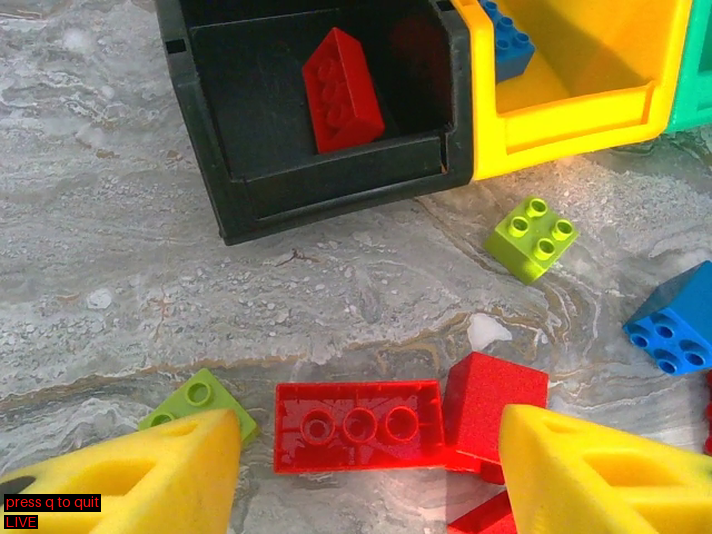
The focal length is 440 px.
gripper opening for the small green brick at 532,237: 1.4in
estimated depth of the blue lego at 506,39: 10.5in
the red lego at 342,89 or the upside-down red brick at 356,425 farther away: The red lego
